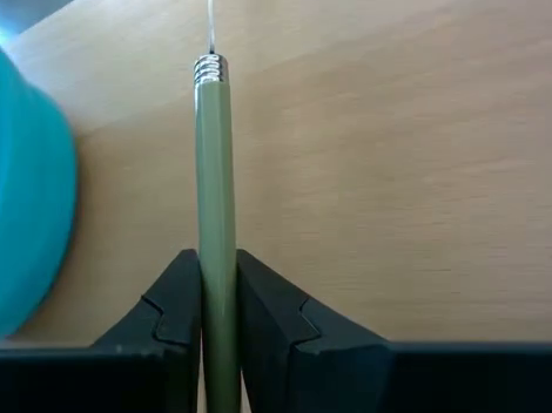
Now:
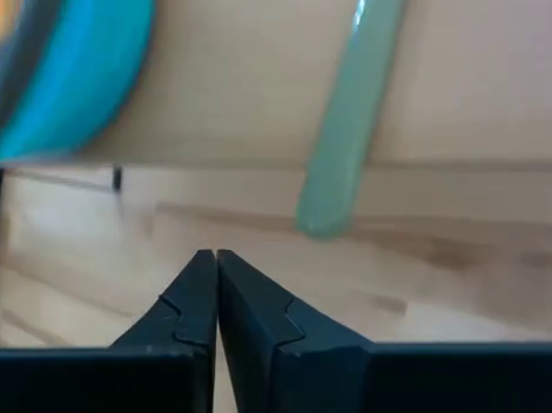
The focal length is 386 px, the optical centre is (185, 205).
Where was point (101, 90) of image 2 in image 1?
[29, 282]
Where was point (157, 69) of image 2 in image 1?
[93, 246]
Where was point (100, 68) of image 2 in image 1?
[25, 262]
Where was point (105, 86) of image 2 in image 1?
[33, 276]
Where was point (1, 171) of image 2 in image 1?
out of view
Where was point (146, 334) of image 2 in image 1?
on the gripper
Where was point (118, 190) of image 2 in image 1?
hidden
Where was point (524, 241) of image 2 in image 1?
hidden
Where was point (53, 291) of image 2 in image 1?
out of view
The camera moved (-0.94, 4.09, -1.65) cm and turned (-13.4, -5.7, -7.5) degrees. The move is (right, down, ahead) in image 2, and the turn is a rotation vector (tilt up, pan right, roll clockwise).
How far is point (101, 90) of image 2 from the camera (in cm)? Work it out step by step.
Match in image 1: (29, 282)
Lens distortion: small
Corrected for the turn = (29, 282) rotated by (13.4, 5.7, 7.5) degrees = (71, 172)
Disparity in y = 172 - 90 = 82 px
Pixels from centre = 172 - 205 = -33 px
Depth = (focal length * move down - pixels from centre * move ahead) / disparity = (386 * 4.09 - (-33) * (-1.65)) / 82 = (1578.74 - 54.45) / 82 = 1524.29 / 82 = 18.6 cm
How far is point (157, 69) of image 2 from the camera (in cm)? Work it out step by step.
Match in image 1: (93, 246)
Lens distortion: small
Corrected for the turn = (93, 246) rotated by (13.4, 5.7, 7.5) degrees = (134, 146)
Disparity in y = 146 - 69 = 77 px
Pixels from centre = 146 - 205 = -59 px
Depth = (focal length * move down - pixels from centre * move ahead) / disparity = (386 * 4.09 - (-59) * (-1.65)) / 77 = (1578.74 - 97.35) / 77 = 1481.39 / 77 = 19.2 cm
